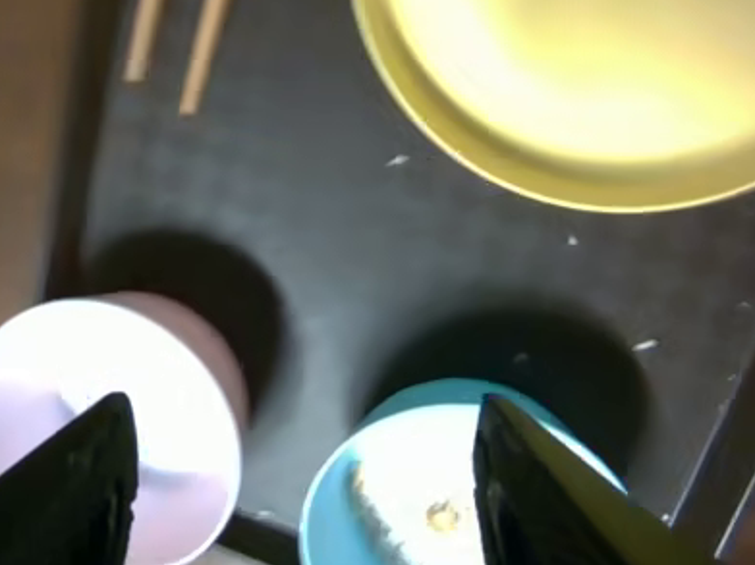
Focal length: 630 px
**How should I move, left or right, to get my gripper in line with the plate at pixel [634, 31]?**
For the plate at pixel [634, 31], it's right.

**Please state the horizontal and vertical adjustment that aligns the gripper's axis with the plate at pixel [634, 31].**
It's 11.6 centimeters right and 4.0 centimeters up in the gripper's frame.

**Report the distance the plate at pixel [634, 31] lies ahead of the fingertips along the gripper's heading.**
15.3 centimeters.

